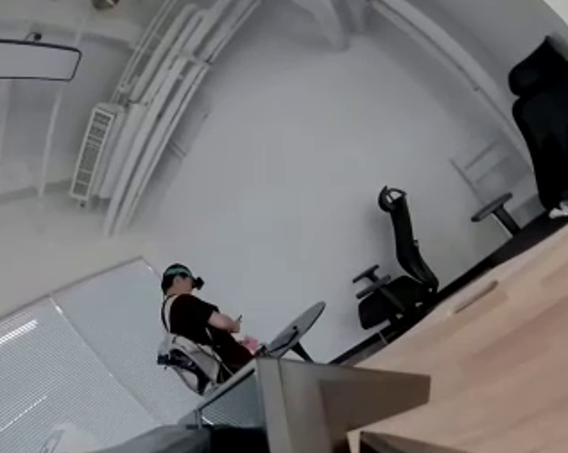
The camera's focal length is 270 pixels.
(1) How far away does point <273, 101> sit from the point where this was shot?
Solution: approximately 230.3cm
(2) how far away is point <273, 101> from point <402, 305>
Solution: approximately 188.5cm
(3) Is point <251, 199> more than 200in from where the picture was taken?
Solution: no
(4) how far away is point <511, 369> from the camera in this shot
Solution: approximately 26.1cm
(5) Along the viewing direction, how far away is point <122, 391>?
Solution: approximately 165.3cm
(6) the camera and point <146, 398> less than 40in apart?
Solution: no
